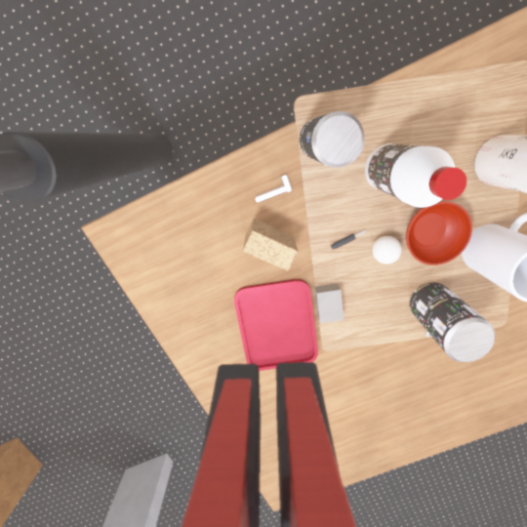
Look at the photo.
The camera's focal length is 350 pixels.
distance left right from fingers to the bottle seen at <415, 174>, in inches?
Right by 5.9 inches.
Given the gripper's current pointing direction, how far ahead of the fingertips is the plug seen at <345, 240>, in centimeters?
41.3 centimeters.
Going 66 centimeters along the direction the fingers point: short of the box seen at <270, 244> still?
No.
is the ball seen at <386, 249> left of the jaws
No.
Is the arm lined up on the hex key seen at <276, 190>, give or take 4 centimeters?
Yes.
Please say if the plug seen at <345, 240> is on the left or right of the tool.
Right.
